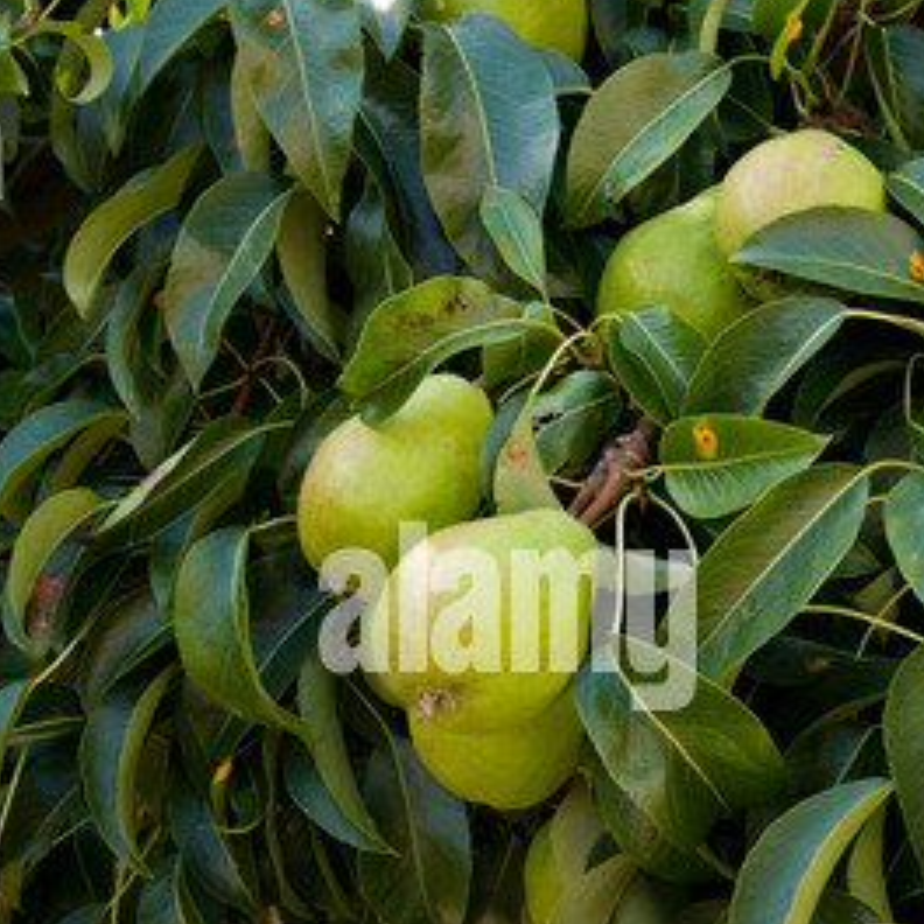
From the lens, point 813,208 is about 762 millimetres away.
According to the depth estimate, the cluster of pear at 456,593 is 703 millimetres from the camera.
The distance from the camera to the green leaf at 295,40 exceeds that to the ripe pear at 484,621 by 114 millimetres.
